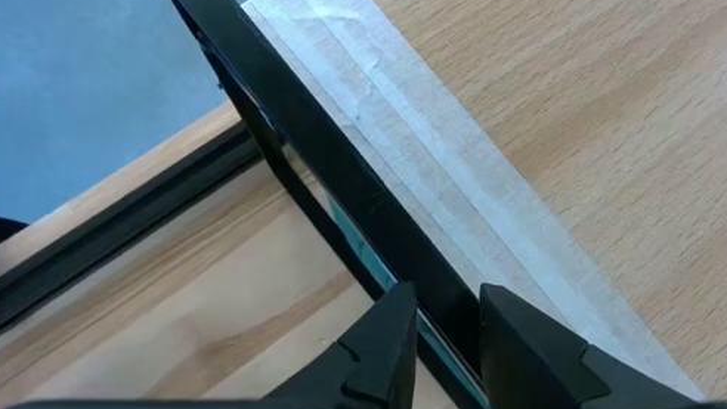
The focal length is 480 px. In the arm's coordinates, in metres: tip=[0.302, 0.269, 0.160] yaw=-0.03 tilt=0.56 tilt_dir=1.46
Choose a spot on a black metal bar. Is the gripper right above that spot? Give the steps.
Black metal bar: pixel (278, 107)
Going straight down, the gripper lands at: (455, 306)
Gap right in the image: about -0.041 m
Gap up in the image: about 0.046 m
Image right, in the arm's axes = (cos(yaw), sin(yaw)) = (cos(-0.03), sin(-0.03)) = (1.000, -0.030)
Image up, in the arm's axes = (-sin(yaw), cos(yaw)) = (0.030, 1.000)
Move = gap right * image right + gap up * image up = -0.041 * (1.000, -0.030) + 0.046 * (0.030, 1.000) = (-0.040, 0.047) m
Goal = tip + move = (0.302, 0.269) + (-0.040, 0.047) = (0.262, 0.316) m
Distance to move = sqrt((-0.040)^2 + 0.047^2) = 0.062 m
Lined up (within 0.02 m)? 0.062 >= 0.02, so no
